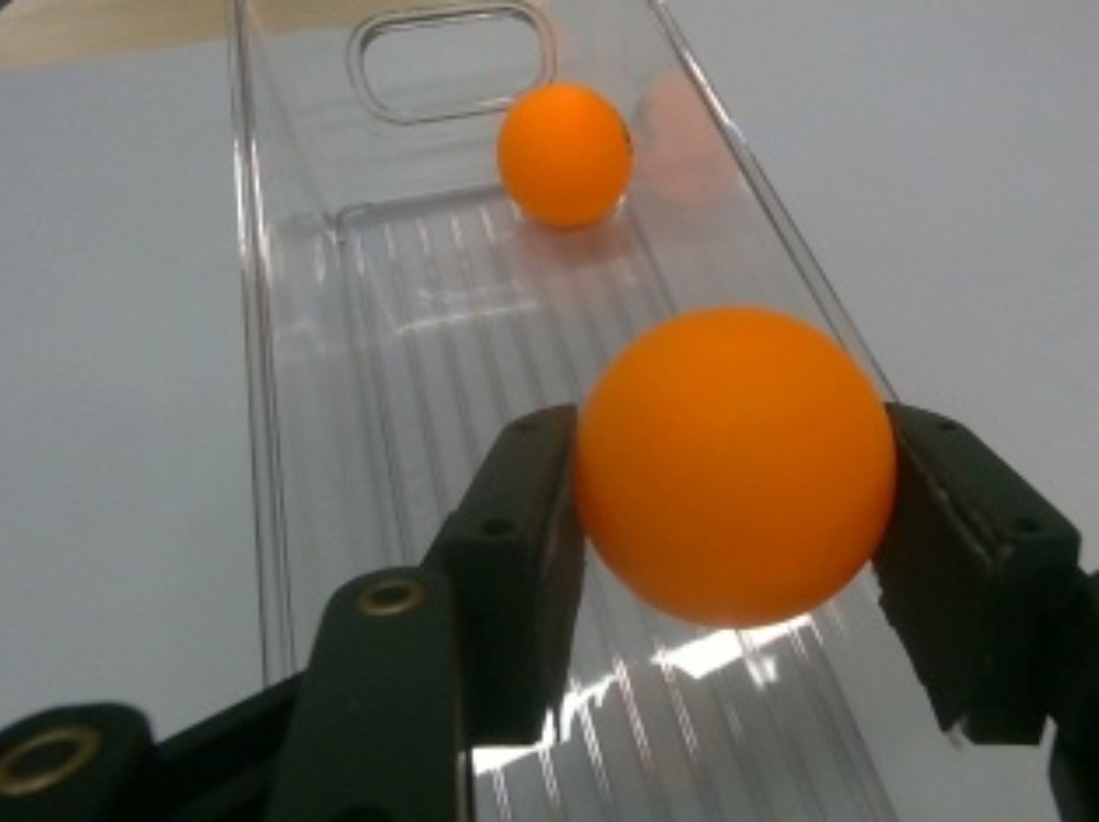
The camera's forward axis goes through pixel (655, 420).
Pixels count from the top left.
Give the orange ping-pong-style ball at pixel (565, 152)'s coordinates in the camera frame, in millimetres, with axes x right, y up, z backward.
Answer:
(-25, 75, -213)
